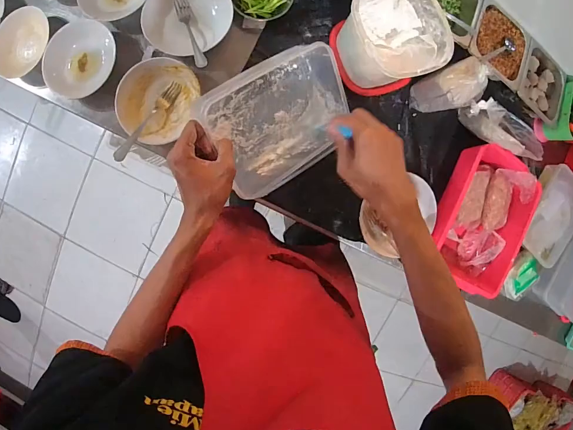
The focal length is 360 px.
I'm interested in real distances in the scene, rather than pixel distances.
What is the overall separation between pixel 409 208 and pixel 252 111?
28.4 centimetres

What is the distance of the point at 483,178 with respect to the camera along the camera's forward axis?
742 mm

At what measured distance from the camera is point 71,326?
151.4 centimetres

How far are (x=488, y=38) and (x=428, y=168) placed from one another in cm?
32.6

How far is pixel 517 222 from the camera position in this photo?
739mm

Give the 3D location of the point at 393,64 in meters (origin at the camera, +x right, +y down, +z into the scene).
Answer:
(0.176, -0.243, 0.536)

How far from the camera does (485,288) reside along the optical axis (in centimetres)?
72.0

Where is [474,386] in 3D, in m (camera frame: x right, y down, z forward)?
(0.228, 0.209, 0.360)

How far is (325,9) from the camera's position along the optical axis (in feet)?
2.170

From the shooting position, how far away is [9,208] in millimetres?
1389

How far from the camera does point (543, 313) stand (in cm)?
89.0

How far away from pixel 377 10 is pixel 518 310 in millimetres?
885

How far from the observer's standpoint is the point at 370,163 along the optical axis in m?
0.432

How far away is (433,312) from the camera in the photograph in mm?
433

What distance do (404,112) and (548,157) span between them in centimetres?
49.7

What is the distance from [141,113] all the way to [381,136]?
1.426 feet

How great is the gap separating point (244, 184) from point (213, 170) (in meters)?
0.132

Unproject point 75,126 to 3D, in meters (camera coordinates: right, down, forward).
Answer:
(-0.944, -0.390, 1.391)
